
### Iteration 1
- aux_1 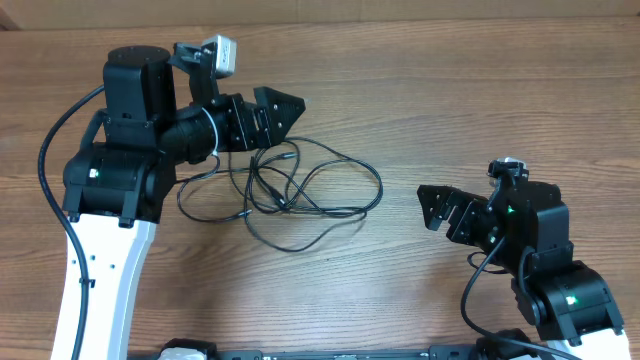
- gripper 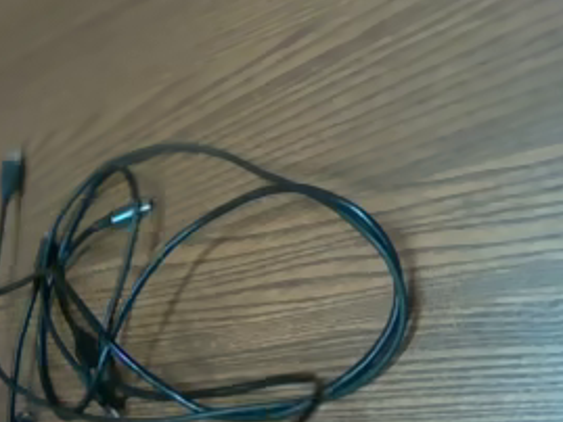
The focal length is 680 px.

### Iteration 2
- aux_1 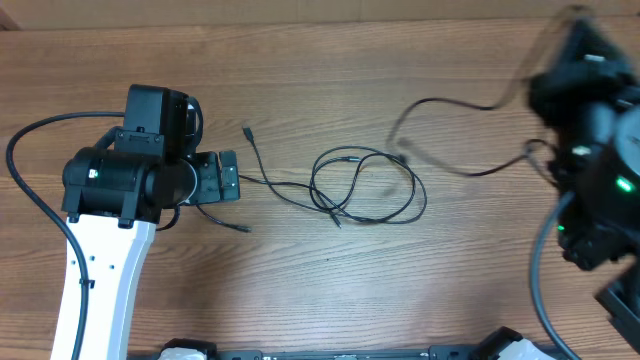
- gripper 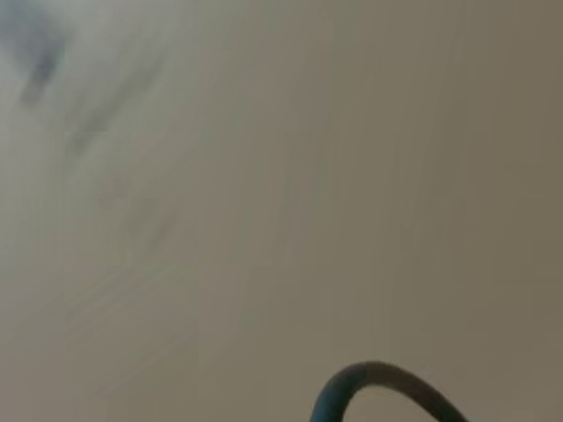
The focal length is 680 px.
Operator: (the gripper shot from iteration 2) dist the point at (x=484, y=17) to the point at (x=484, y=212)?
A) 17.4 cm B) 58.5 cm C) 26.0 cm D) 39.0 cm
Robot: A
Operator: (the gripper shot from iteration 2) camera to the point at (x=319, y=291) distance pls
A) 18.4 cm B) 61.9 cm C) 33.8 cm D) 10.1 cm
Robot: B
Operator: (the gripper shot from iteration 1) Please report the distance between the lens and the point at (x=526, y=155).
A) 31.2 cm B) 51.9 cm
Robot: A
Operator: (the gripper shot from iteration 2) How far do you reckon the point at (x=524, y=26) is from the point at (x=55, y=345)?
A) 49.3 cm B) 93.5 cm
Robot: A
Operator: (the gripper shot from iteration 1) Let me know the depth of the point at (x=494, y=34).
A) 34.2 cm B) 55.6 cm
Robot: A
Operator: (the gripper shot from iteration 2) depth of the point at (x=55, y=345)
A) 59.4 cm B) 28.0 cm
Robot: A
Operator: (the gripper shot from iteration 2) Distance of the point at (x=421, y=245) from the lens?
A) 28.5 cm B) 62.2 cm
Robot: B
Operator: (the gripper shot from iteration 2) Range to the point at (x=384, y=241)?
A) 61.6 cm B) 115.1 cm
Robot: A
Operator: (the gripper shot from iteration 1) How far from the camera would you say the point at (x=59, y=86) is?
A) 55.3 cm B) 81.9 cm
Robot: A
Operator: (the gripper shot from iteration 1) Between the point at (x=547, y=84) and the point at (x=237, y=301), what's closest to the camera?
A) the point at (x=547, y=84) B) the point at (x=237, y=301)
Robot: A
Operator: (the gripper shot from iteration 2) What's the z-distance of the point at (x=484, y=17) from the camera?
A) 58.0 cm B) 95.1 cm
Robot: A
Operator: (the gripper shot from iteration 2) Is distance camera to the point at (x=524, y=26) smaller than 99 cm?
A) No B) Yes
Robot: B
